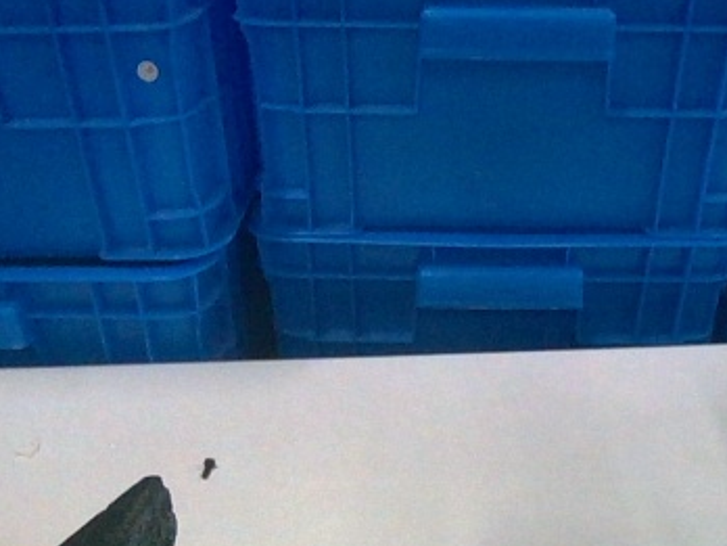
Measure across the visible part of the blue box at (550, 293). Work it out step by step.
Physical size ≈ 29.2 cm
Edges: (272, 292), (719, 294)
Size in pixels = √((719 - 272)² + (294 - 292)²) = 447 px
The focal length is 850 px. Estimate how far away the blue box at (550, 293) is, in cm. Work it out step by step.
Depth = focal length · physical size / size in pixels = 850 · 29.2 / 447 = 55.5 cm
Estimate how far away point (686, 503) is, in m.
0.41
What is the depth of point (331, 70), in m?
0.47
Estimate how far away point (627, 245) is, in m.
0.53
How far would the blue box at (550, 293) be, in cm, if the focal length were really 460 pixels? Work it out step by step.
Depth = focal length · physical size / size in pixels = 460 · 29.2 / 447 = 30.0 cm
